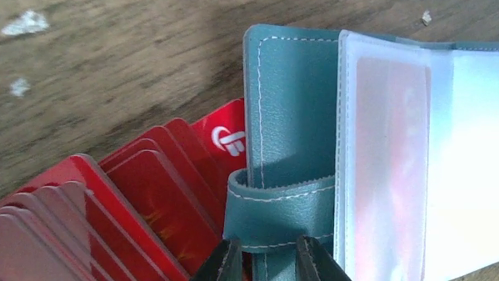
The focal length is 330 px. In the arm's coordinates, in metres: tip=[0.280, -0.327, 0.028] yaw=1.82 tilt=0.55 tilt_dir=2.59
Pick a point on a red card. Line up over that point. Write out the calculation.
Red card: at (150, 183)
Where the gripper would land: (269, 257)
Gap right in the picture ≈ -0.031 m
Gap up in the picture ≈ 0.023 m
Picture right, in the arm's axes = (cos(yaw), sin(yaw)) = (cos(1.82), sin(1.82)) = (-0.247, 0.969)
Picture up, in the arm's axes = (-sin(yaw), cos(yaw)) = (-0.969, -0.247)
Move = gap right × picture right + gap up × picture up = -0.031 × (-0.247, 0.969) + 0.023 × (-0.969, -0.247) = (-0.015, -0.036) m
Goal = tip + move = (0.280, -0.327) + (-0.015, -0.036) = (0.265, -0.363) m
Length of the move = √((-0.015)² + (-0.036)²) = 0.039 m
Lined up before moving (within 0.02 m)? 0.039 ≥ 0.02, so no
